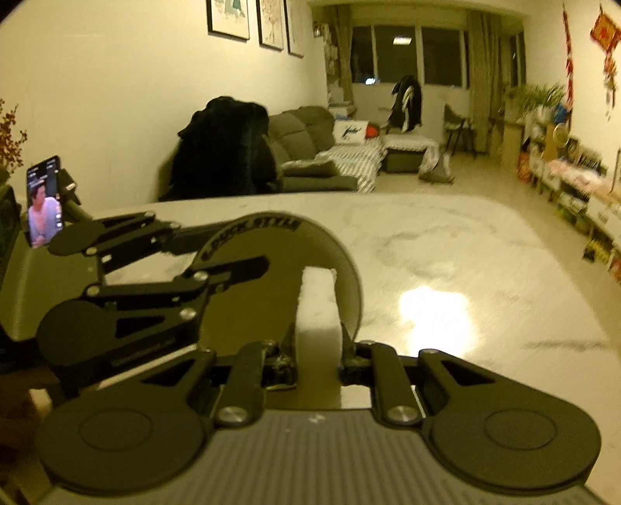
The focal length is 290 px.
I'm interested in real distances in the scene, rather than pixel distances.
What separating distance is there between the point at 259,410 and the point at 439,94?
4617 mm

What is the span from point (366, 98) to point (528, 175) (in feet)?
8.356

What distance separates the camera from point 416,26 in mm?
3093

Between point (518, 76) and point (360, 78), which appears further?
point (360, 78)

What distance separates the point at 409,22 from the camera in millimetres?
3070

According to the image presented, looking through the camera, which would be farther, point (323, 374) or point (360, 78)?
point (360, 78)

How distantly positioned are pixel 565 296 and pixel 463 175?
303.2 cm

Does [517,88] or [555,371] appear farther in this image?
[517,88]

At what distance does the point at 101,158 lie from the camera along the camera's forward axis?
779mm

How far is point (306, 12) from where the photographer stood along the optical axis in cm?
249.0

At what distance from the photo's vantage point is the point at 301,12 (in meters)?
2.340

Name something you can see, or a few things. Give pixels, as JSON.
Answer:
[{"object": "white sponge block", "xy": [316, 307]}]

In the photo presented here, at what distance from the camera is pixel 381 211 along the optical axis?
445 mm

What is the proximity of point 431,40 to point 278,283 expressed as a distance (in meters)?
4.755

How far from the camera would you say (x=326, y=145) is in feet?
8.218

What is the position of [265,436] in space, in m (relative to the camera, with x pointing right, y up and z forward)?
(-0.011, -0.036, 0.051)

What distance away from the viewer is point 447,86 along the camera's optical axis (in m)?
3.429

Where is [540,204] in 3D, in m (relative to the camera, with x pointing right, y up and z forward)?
(2.078, 0.525, 2.118)
